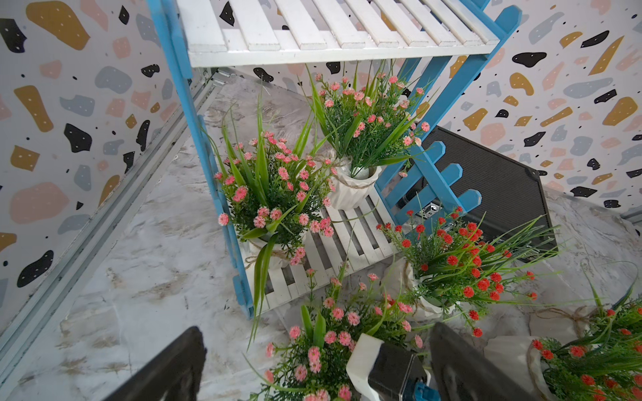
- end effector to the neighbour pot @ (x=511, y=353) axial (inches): 5.6
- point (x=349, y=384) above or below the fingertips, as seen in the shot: below
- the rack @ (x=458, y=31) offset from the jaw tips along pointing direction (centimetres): 17.7
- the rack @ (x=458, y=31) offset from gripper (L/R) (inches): right 4.8
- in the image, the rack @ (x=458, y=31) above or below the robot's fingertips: above
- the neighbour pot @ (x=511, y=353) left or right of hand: right
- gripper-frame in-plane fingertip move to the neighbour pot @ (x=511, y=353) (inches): right 11.3, down 9.4
